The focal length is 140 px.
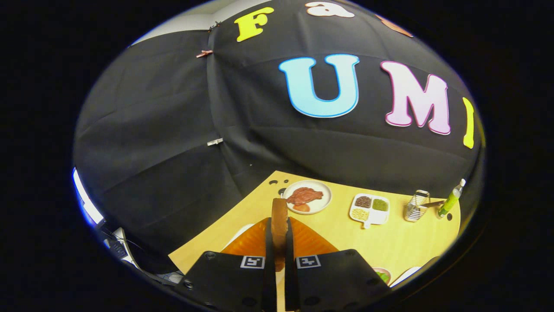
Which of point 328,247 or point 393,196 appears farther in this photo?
point 393,196

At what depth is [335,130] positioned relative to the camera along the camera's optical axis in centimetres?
54.4

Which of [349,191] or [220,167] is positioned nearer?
[349,191]

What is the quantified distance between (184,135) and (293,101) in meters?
0.592

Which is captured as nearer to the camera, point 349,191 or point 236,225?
point 236,225

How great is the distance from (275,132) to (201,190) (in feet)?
1.899

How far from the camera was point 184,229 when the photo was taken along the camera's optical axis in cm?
62.4

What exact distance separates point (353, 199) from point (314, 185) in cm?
18.8

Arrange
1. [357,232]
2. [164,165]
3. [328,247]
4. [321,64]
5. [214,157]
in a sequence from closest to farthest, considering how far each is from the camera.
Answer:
[328,247]
[357,232]
[321,64]
[164,165]
[214,157]

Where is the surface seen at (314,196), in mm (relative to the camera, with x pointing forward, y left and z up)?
(544, -138, -162)

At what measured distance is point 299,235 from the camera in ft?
0.347

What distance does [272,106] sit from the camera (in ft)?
2.088

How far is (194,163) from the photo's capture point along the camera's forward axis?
694 mm

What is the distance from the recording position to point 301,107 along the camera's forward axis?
566 mm

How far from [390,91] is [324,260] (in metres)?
0.586

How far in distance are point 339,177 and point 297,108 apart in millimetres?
420

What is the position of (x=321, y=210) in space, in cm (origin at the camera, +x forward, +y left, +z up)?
(47.3, -14.8, -20.2)

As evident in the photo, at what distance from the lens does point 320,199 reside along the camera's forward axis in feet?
1.772

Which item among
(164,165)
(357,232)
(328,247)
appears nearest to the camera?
(328,247)

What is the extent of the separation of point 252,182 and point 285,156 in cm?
35.6

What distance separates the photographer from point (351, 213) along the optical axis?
1.406ft

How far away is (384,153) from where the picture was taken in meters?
0.470

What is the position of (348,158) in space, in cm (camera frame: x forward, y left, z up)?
(57.3, -29.5, 1.7)
